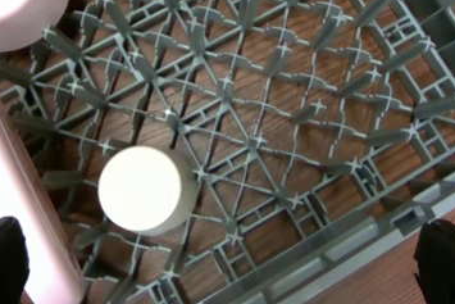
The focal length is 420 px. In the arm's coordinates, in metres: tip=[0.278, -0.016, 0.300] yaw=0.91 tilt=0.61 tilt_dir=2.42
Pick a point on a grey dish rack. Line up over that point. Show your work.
Grey dish rack: pixel (344, 50)
Where the gripper would land: (209, 186)
Gap right in the picture ~ 0.129 m
Gap up in the picture ~ 0.131 m
Picture right, in the arm's axes = (cos(yaw), sin(yaw)) = (cos(0.91), sin(0.91)) = (0.614, 0.790)
Picture up, in the arm's axes = (-sin(yaw), cos(yaw)) = (-0.790, 0.614)
Move = gap right * picture right + gap up * picture up = 0.129 * (0.614, 0.790) + 0.131 * (-0.790, 0.614) = (-0.024, 0.182) m
Target = tip + move = (0.278, -0.016) + (-0.024, 0.182) = (0.254, 0.166) m
Length of the move = sqrt((-0.024)**2 + 0.182**2) = 0.184 m
Already lined up (within 0.02 m)? 0.184 >= 0.02, so no
